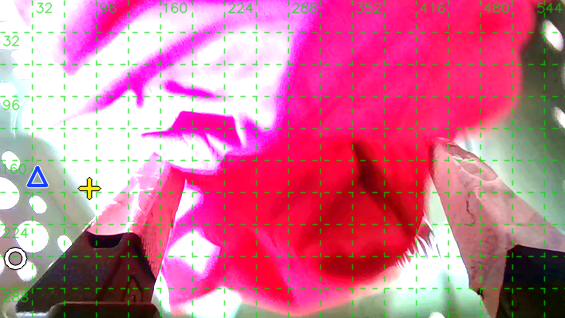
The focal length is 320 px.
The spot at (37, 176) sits 9.4 inches from the camera.
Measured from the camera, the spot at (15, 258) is 8.9 inches away.
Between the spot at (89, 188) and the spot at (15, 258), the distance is 2.6 inches.
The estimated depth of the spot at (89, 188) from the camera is 10.2 inches.
